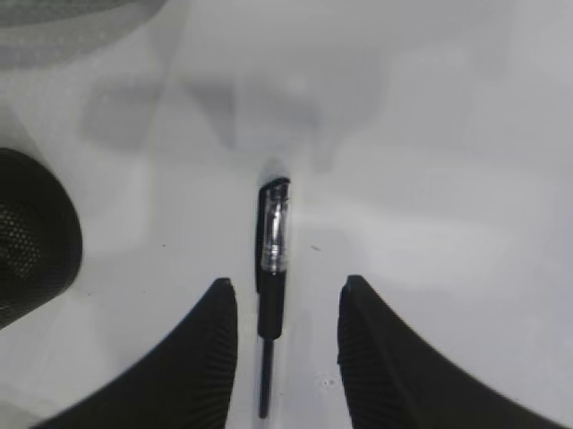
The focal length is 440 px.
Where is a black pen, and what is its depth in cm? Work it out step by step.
Location: (273, 196)
Endpoints: (259, 297), (284, 298)
Size in the image = √((284 − 259)² + (298 − 297)²) = 25 px
Actual size ≈ 1.0 cm
Distance from the camera = focal length × actual size ÷ size in the image = 440 × 1.0 ÷ 25 = 17.6 cm
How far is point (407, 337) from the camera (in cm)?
8.6
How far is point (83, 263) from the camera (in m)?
0.212
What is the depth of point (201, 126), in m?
0.173
